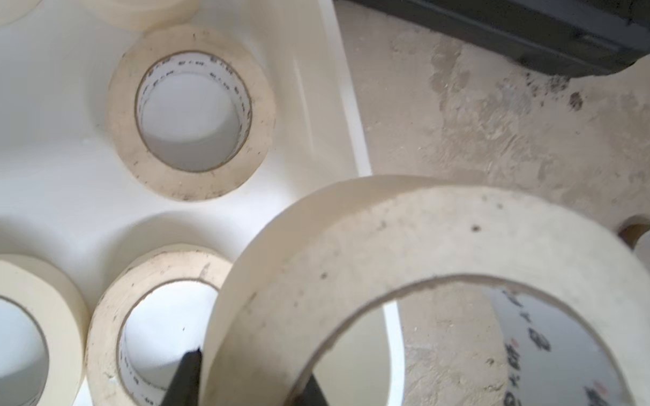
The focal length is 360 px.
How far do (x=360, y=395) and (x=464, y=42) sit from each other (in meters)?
0.32

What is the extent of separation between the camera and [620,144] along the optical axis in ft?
1.52

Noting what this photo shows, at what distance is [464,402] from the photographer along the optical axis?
0.36 meters

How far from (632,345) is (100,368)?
234 millimetres

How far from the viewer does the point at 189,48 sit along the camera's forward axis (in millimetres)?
230

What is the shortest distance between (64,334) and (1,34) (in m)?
0.20

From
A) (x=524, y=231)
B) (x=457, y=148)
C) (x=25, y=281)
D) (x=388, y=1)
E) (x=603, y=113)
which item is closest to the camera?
(x=524, y=231)

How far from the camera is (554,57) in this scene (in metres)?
0.37

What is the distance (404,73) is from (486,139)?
102mm

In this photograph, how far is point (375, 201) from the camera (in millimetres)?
75

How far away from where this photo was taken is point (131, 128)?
21.2 centimetres

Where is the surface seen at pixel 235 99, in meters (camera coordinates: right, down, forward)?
(-0.071, -0.076, 0.270)

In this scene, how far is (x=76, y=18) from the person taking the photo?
0.746 ft

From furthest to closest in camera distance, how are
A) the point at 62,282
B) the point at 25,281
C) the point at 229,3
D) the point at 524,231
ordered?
the point at 229,3
the point at 62,282
the point at 25,281
the point at 524,231

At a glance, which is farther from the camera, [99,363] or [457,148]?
[457,148]

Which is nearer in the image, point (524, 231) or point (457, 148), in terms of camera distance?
point (524, 231)

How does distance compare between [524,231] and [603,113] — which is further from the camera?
[603,113]

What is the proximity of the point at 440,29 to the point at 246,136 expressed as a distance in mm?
217

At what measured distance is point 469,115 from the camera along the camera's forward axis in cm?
38.1

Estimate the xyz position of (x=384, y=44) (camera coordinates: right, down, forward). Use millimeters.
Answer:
(52, -139, 345)

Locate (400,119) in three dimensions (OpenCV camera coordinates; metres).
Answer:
(0.065, -0.073, 0.348)

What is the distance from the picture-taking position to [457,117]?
37.5 centimetres

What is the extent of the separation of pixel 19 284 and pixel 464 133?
0.38 m
